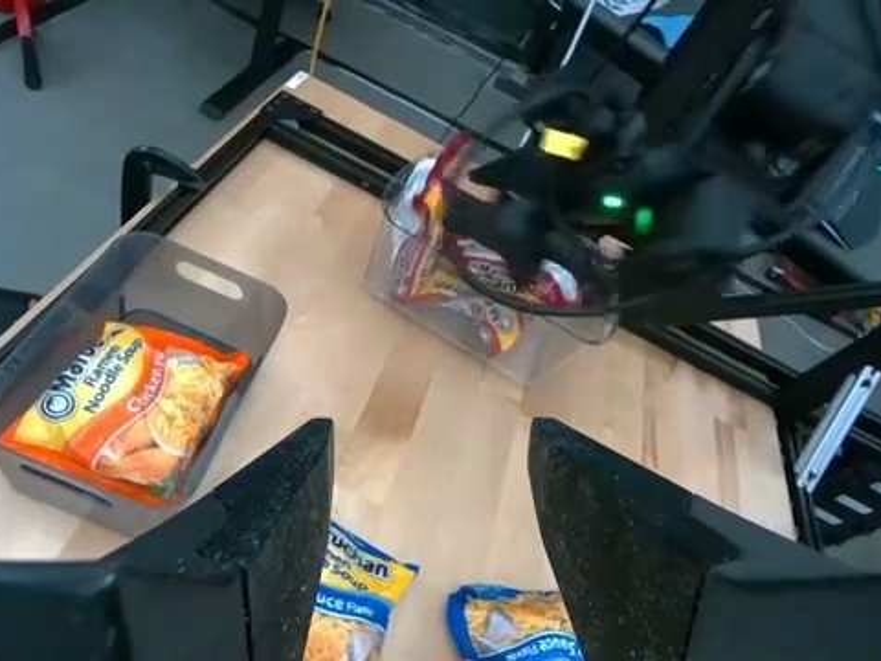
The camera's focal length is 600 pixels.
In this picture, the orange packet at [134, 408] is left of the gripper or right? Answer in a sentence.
The orange packet at [134, 408] lies to the gripper's left.
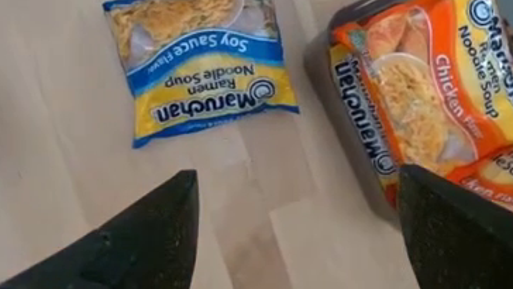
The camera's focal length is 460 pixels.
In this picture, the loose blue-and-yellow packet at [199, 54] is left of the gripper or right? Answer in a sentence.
The loose blue-and-yellow packet at [199, 54] lies to the gripper's left.
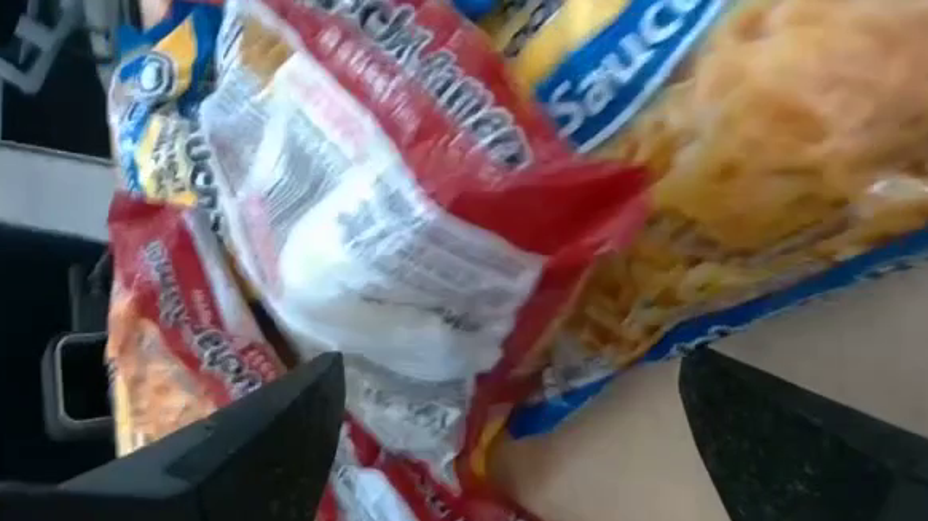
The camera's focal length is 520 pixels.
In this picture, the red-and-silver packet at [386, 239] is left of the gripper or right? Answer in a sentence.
The red-and-silver packet at [386, 239] lies to the gripper's left.
